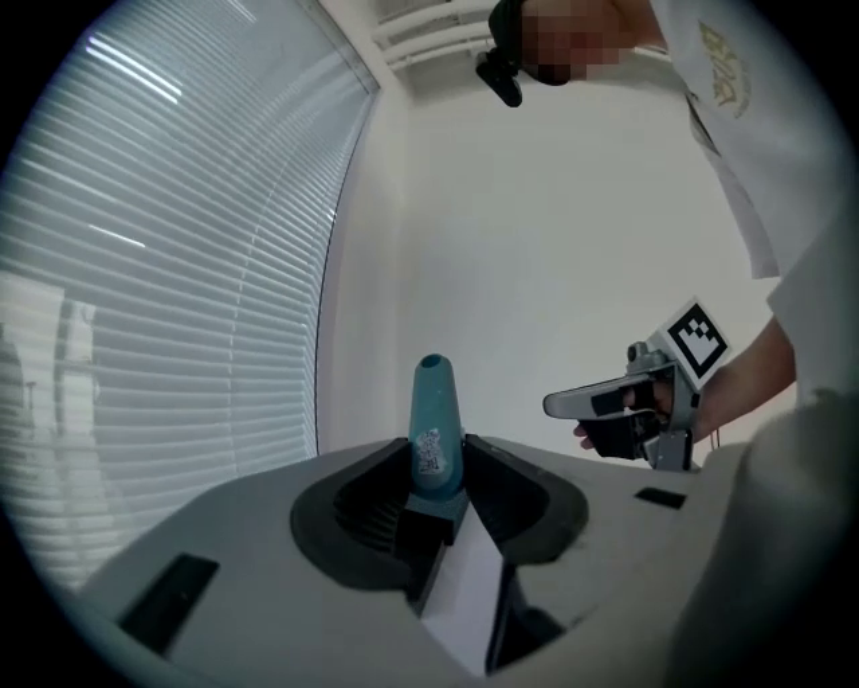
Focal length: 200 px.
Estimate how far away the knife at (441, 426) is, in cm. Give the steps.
True span ≈ 2.8 cm
Endpoints: (409, 428), (460, 426)
Apparent span = √((460 - 409)² + (428 - 426)²) = 51 px
Distance from the camera = focal length · true span / apparent span = 200 · 2.8 / 51 = 11.0 cm
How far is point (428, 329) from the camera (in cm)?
61.2
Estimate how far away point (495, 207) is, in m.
0.595
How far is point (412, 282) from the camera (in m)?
0.657
